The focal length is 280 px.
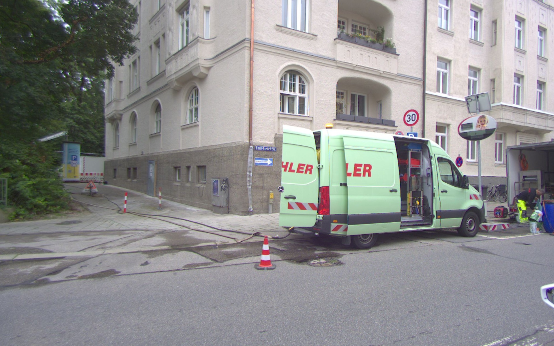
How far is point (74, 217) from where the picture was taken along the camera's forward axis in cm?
1070

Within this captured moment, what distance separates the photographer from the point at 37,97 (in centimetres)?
1207

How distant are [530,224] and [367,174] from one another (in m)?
6.38

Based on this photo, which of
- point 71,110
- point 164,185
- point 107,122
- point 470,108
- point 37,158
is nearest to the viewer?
point 470,108

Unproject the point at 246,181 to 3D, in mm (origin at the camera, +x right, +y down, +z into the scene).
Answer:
(-1283, 239, 11121)

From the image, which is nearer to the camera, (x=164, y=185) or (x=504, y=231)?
(x=504, y=231)

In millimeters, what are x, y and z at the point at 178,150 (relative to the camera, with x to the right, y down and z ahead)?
(-5465, -1265, 15400)

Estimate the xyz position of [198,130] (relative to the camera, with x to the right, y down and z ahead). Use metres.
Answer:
(-3.93, -2.10, 13.87)

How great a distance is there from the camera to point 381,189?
250 inches

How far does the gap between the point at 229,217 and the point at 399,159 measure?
239 inches

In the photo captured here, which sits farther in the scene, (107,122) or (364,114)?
(107,122)

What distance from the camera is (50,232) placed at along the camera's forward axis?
7883 millimetres

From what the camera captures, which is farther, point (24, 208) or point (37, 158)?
point (37, 158)

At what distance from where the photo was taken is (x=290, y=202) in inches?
224

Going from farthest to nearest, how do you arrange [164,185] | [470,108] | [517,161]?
1. [164,185]
2. [517,161]
3. [470,108]

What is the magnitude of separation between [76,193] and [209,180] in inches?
429

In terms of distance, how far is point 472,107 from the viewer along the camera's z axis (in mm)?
9626

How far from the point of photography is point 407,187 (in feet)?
24.0

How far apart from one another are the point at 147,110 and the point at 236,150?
36.4ft

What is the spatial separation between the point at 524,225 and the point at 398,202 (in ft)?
18.9

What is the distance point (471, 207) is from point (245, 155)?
7.61 meters

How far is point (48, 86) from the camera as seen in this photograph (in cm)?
1332

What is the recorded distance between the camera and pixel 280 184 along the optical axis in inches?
221
